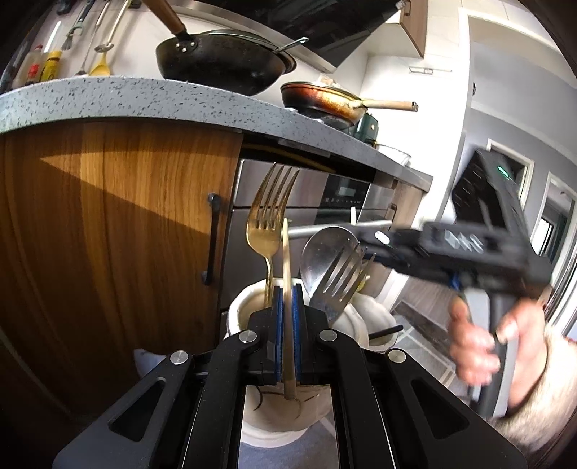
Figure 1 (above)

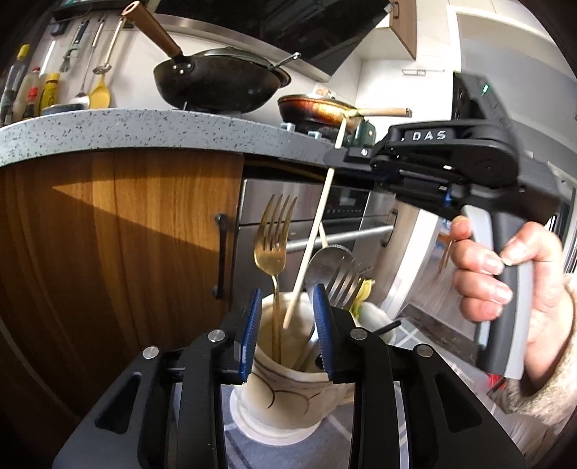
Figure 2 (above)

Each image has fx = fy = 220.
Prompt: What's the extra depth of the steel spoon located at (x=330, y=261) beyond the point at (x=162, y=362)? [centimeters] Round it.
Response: My estimate is 10 cm.

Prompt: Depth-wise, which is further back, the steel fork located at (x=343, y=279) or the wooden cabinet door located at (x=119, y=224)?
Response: The wooden cabinet door, I'd say.

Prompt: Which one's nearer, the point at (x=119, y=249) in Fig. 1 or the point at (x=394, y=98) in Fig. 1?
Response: the point at (x=119, y=249) in Fig. 1

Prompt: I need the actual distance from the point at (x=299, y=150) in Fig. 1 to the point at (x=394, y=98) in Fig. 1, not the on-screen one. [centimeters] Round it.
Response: Best guess: 97 cm.

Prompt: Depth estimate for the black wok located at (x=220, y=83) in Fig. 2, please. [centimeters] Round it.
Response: 37 cm.

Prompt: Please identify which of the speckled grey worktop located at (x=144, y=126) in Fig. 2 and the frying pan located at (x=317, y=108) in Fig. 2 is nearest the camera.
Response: The speckled grey worktop is in front.

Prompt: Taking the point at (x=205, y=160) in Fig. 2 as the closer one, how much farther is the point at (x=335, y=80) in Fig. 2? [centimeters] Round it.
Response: Depth difference is 75 cm.

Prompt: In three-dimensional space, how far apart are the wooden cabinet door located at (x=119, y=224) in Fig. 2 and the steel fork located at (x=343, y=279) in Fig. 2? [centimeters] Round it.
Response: Straight line: 26 cm.

